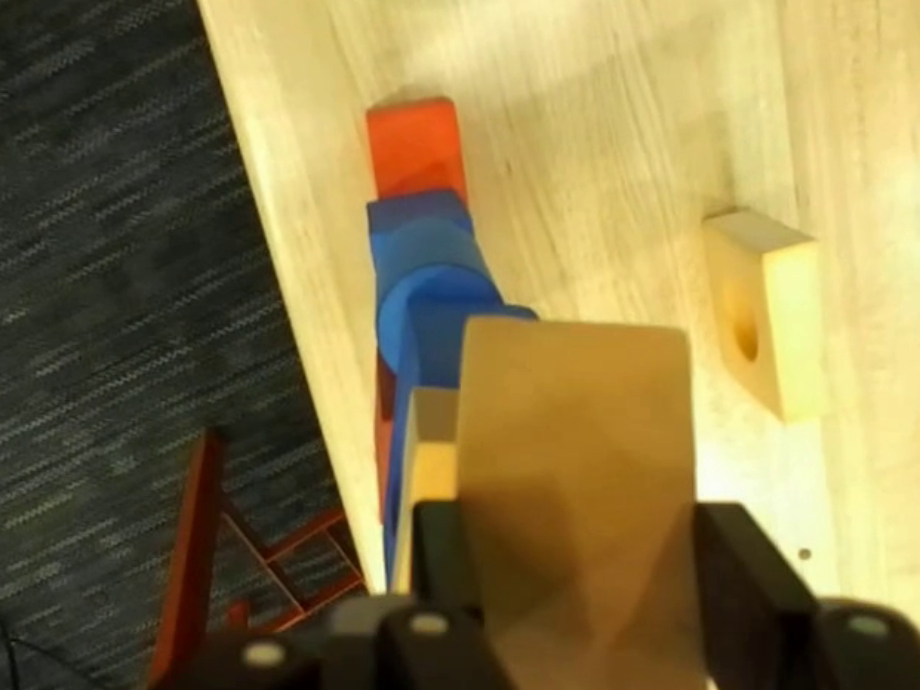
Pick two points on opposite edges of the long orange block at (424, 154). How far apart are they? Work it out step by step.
Real size ≈ 3.6 cm
Edge pixels: (372, 162), (460, 149)
Apparent size = √((460 − 372)² + (162 − 149)²) = 89 px
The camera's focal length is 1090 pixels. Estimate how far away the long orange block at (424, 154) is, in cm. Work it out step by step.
Depth = focal length × real size ÷ apparent size = 1090 × 3.6 ÷ 89 = 44.1 cm
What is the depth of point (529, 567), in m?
0.166
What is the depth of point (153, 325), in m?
1.476
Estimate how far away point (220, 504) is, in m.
1.411
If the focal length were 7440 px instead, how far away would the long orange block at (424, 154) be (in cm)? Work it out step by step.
Depth = focal length × real size ÷ apparent size = 7440 × 3.6 ÷ 89 = 300.9 cm
